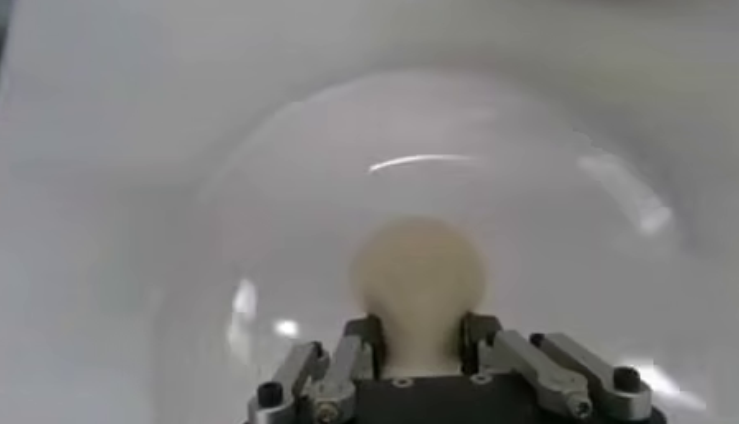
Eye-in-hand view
[request] What's the range from the camera to the point at (167,252)? A rough figure will do.
[reply] Somewhere near 323 mm.
[request] How far does the point at (351,106) lie from the point of view of this shot? A rough figure will do.
[reply] It's roughly 324 mm from the lens.
[request] So how far is the point at (167,252) from the point at (351,106)? A rough figure will do.
[reply] I'd say 137 mm.
[request] Where along the depth axis is the point at (35,199), counting from the camera? A rough figure will do.
[reply] Roughly 324 mm from the viewpoint.
[request] Less than 600 mm from the camera: is that where the point at (176,393) is?
[reply] Yes
